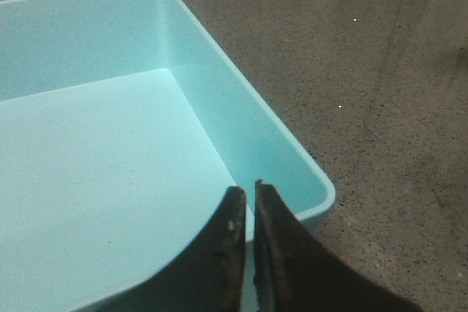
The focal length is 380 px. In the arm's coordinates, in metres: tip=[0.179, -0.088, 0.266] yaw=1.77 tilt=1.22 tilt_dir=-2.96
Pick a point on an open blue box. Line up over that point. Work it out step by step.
Open blue box: at (232, 106)
Going straight down, the gripper lands: below the image
Gap right in the image ≈ -0.004 m
Gap up in the image ≈ 0.160 m
Image right, in the arm's axes = (cos(yaw), sin(yaw)) = (cos(1.77), sin(1.77)) = (-0.198, 0.980)
Image up, in the arm's axes = (-sin(yaw), cos(yaw)) = (-0.980, -0.198)
Move = gap right · image right + gap up · image up = -0.004 · (-0.198, 0.980) + 0.160 · (-0.980, -0.198) = (-0.156, -0.036) m
New position = tip + move = (0.179, -0.088) + (-0.156, -0.036) = (0.023, -0.124) m
Length of the move = √((-0.156)² + (-0.036)²) = 0.160 m
Lined up to begin with (within 0.02 m)? 0.160 ≥ 0.02, so no
